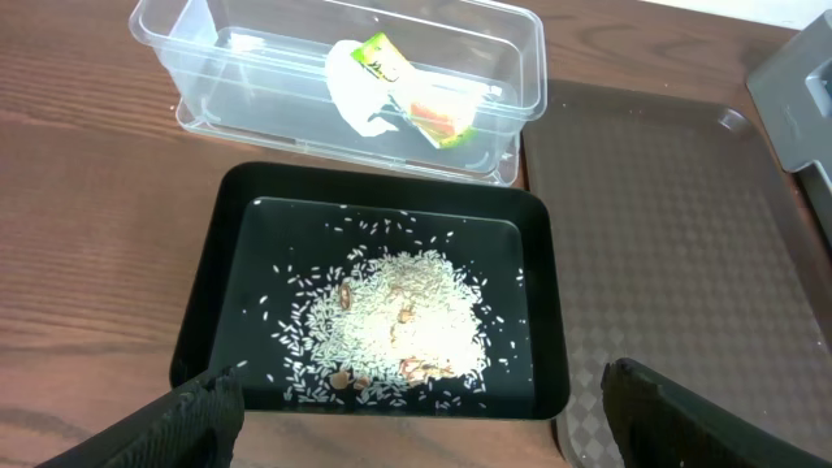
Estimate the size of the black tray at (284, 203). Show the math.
Actual span ≈ 27.4 cm
Opposite edges: (196, 279), (560, 318)
Apparent span = √((560 - 196)² + (318 - 279)²) = 366 px
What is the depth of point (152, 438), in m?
0.07
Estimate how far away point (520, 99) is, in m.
0.38
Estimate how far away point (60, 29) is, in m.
0.42
